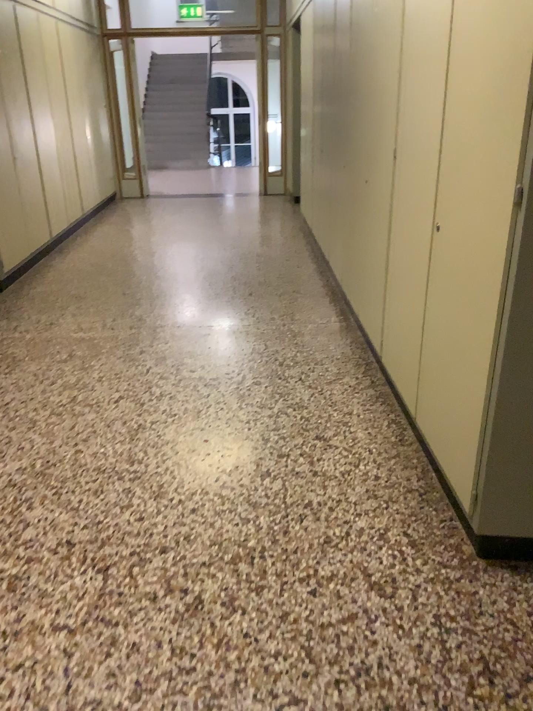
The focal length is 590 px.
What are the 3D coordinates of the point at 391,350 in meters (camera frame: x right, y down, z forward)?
(0.61, 0.01, 2.86)

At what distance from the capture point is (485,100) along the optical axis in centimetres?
162

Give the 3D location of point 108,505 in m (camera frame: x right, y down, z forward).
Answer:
(-0.59, 0.59, 2.22)

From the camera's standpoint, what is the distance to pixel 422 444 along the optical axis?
2492 millimetres

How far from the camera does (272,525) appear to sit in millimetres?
2098

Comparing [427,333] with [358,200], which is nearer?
[427,333]

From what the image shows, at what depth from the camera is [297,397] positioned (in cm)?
300

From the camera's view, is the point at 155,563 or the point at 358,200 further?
the point at 358,200

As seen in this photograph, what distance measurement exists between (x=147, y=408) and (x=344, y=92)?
7.97ft

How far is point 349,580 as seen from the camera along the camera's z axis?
6.05ft

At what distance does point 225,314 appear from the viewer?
414 cm

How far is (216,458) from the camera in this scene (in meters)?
2.51

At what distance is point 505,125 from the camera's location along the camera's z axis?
4.93 feet

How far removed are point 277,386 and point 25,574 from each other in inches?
61.9

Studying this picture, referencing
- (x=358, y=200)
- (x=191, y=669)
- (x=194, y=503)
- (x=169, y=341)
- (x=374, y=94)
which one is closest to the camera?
(x=191, y=669)

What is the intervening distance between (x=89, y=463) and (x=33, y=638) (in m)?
0.88

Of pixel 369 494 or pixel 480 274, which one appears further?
pixel 369 494

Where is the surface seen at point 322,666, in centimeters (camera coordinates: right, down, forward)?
(15, 85, 157)

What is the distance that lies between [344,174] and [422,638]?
302cm

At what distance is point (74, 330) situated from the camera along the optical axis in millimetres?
3928

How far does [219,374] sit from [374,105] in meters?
1.62

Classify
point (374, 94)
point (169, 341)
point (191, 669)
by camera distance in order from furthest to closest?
point (169, 341) → point (374, 94) → point (191, 669)

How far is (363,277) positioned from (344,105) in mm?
1268
